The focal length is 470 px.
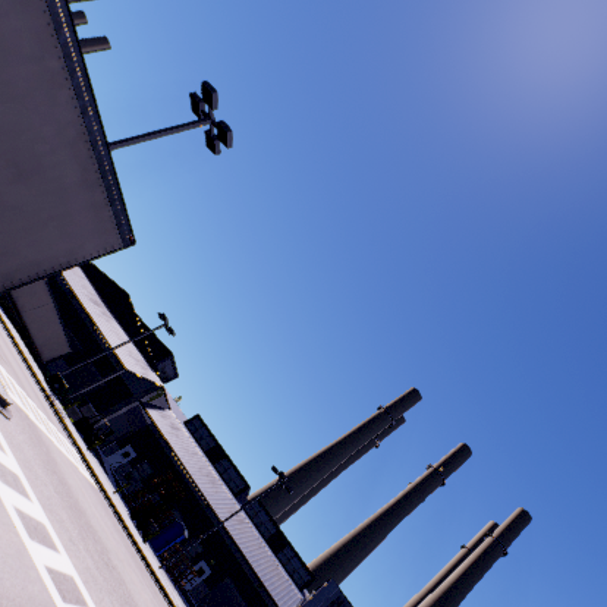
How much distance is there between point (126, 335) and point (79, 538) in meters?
38.9

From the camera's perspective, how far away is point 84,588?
34.9 ft

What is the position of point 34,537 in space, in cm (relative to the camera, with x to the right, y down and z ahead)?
(-530, 474, 958)

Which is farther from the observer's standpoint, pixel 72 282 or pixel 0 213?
pixel 72 282

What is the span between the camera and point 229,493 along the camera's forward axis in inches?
1905

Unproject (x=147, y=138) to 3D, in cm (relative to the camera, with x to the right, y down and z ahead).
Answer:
(-501, -528, 1709)

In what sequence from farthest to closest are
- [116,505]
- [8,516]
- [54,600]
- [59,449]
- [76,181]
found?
[116,505] → [59,449] → [8,516] → [54,600] → [76,181]

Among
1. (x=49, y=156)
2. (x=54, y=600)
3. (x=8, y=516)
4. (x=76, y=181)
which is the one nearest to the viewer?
(x=49, y=156)

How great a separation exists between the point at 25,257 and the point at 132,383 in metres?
43.1

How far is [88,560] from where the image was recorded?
1298cm

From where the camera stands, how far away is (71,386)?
47.5 m

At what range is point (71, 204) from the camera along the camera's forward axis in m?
7.65

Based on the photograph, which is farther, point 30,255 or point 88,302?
point 88,302

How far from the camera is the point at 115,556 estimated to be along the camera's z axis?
59.0 feet

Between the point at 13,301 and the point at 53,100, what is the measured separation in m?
40.2

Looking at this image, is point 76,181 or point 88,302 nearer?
point 76,181

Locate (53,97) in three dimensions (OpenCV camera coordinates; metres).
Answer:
(-3.02, -2.47, 6.58)

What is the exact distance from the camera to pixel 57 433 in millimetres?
26055

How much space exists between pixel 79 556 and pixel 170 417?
39.9 meters

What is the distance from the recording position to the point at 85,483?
23940mm

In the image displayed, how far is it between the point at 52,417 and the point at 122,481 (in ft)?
74.6

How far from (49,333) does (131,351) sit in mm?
6951

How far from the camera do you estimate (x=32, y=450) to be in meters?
15.6
